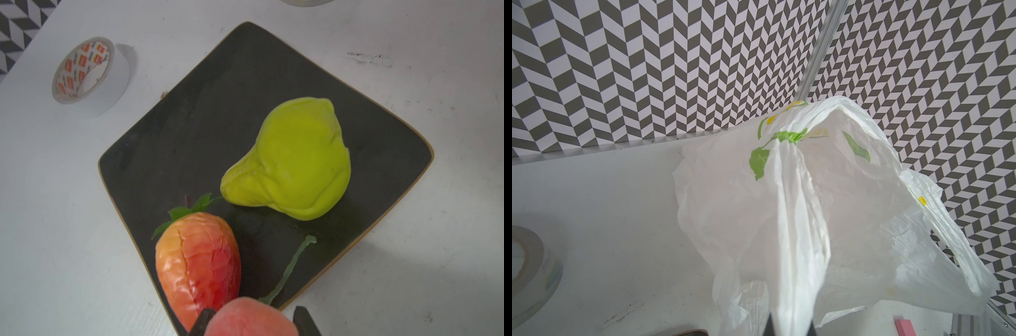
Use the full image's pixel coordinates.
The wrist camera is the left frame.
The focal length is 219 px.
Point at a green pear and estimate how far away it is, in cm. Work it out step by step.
Pixel: (291, 161)
Opposite edges: (258, 135), (341, 197)
Size in pixels = sqrt((341 - 258)**2 + (197 - 135)**2) = 104 px
Physical size ~ 5.7 cm
Depth = focal length * physical size / size in pixels = 219 * 5.7 / 104 = 12.0 cm
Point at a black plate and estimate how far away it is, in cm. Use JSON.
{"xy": [217, 127], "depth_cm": 19.9}
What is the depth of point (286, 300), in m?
0.146
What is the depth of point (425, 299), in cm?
13.1
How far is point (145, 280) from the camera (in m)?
0.185
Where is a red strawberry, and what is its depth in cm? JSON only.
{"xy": [197, 263], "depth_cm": 11.6}
